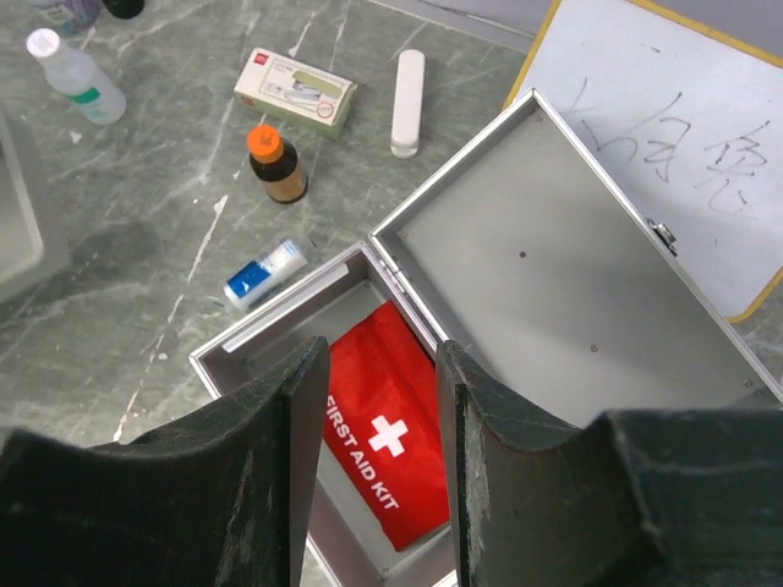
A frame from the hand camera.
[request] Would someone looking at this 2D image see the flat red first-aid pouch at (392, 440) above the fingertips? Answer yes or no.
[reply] no
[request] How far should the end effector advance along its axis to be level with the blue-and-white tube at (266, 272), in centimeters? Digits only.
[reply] 22.2
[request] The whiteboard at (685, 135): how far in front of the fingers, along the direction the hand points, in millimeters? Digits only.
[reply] 289
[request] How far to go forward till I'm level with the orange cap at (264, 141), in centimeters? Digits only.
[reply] 27.7
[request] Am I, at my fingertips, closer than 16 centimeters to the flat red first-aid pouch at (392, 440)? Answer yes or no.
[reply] no
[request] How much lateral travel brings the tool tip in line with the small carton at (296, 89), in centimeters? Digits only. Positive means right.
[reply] -10.4
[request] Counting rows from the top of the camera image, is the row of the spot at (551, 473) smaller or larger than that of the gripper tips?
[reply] larger
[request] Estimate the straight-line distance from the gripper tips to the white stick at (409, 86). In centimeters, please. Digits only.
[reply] 40.4
